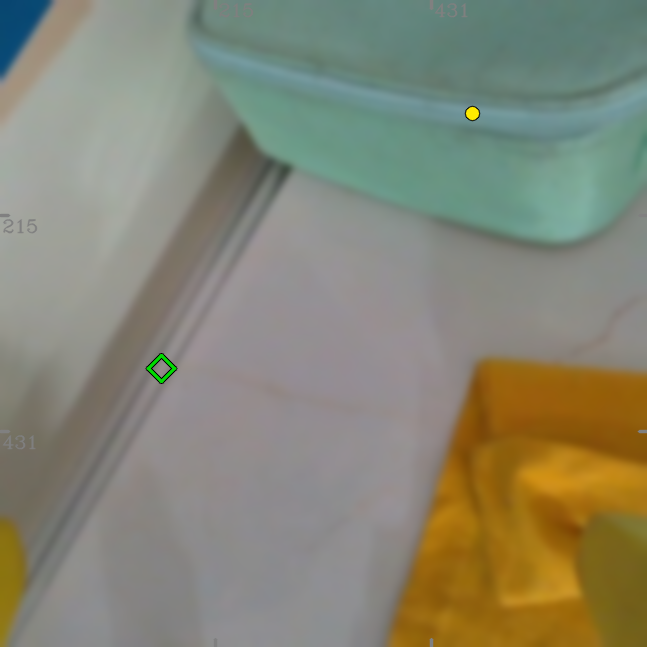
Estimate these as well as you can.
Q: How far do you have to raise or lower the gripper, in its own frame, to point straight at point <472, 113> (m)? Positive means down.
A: -0.059
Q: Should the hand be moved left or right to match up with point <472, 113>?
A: right
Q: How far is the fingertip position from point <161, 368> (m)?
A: 0.244
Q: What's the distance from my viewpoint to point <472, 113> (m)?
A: 0.197
